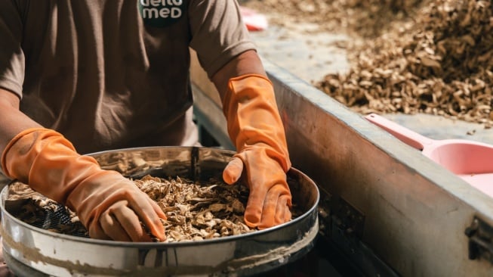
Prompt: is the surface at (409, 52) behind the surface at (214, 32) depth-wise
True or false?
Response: True

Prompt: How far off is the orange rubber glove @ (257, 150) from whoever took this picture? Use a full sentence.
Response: From the lens, the orange rubber glove @ (257, 150) is about 1.63 m away.

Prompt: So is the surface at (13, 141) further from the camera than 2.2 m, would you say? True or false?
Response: False

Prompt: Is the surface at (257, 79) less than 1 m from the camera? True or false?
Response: False

